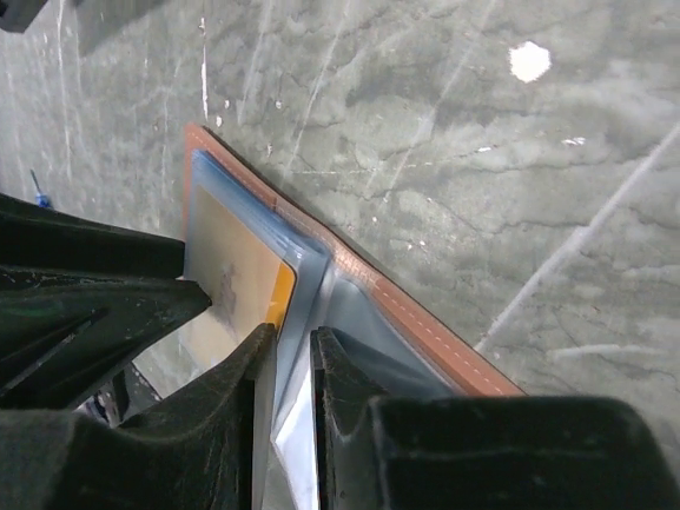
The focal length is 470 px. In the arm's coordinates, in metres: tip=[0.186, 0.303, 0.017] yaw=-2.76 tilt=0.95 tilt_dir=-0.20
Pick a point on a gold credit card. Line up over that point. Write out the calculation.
Gold credit card: at (249, 283)
Going straight down, the gripper lands at: (306, 329)
Gap right in the picture ~ -0.027 m
Gap up in the picture ~ 0.009 m
Picture right, in the arm's axes = (cos(yaw), sin(yaw)) = (cos(-2.76), sin(-2.76)) = (-0.928, -0.372)
Picture up, in the arm's axes = (-sin(yaw), cos(yaw)) = (0.372, -0.928)
Move = gap right * picture right + gap up * picture up = -0.027 * (-0.928, -0.372) + 0.009 * (0.372, -0.928) = (0.028, 0.002) m
Target = tip + move = (0.186, 0.303) + (0.028, 0.002) = (0.214, 0.305) m
Distance to move = sqrt(0.028**2 + 0.002**2) = 0.028 m
Lined up before the move (within 0.02 m)? 0.028 >= 0.02, so no
